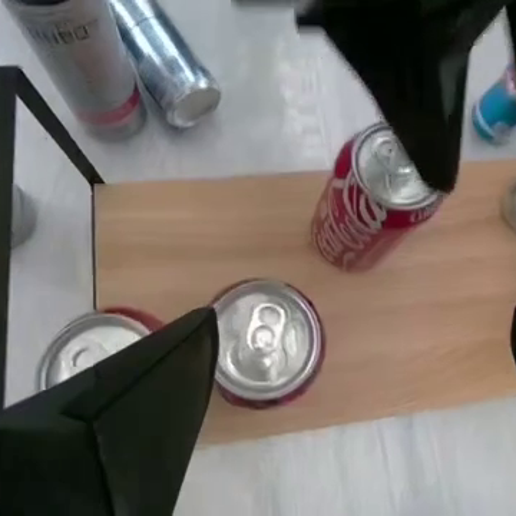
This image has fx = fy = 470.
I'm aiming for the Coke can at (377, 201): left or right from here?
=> right
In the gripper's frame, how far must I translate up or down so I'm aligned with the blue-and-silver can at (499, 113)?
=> up: 3.0 cm
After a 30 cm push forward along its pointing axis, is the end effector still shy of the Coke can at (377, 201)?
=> no
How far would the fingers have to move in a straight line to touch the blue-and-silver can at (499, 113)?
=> 37.9 cm
